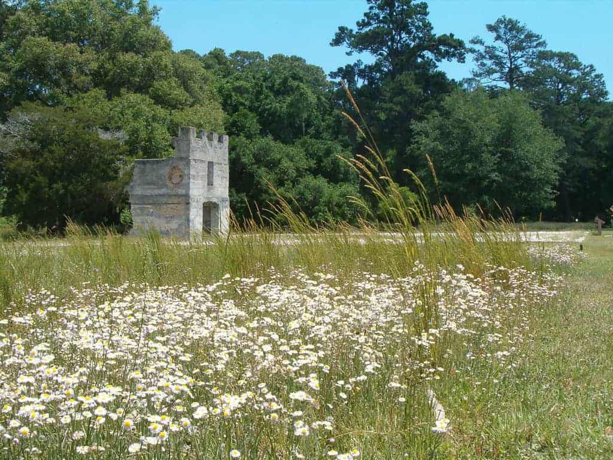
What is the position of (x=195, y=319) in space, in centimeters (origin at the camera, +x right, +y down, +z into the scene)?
(-72, 58, 400)

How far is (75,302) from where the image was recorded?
18.3 ft

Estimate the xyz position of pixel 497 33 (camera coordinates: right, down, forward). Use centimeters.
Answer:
(1231, -1265, 3950)

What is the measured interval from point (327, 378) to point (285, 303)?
1131 mm

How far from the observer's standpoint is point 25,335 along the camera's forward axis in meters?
4.16

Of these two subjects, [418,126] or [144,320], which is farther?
[418,126]

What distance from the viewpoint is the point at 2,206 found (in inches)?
878

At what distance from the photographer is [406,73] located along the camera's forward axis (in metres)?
32.4

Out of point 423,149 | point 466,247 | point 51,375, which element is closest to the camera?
point 51,375

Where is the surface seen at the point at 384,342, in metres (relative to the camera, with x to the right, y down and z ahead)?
(0.50, 0.73, 3.95)

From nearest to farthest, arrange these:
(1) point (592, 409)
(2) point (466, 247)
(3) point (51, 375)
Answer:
1. (3) point (51, 375)
2. (1) point (592, 409)
3. (2) point (466, 247)

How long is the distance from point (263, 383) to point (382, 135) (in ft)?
106

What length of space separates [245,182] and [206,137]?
25.3ft

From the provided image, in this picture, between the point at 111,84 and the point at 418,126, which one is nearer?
the point at 111,84

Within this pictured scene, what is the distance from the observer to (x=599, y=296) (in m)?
7.43

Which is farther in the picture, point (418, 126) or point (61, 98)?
point (418, 126)

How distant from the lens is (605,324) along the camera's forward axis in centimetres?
573

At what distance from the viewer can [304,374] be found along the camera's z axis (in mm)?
3197

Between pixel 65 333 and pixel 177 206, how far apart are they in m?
16.3

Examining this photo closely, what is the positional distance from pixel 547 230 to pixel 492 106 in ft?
24.4

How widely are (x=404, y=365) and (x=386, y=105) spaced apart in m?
30.1

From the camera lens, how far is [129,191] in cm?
2256

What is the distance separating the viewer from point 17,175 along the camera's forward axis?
21578 millimetres
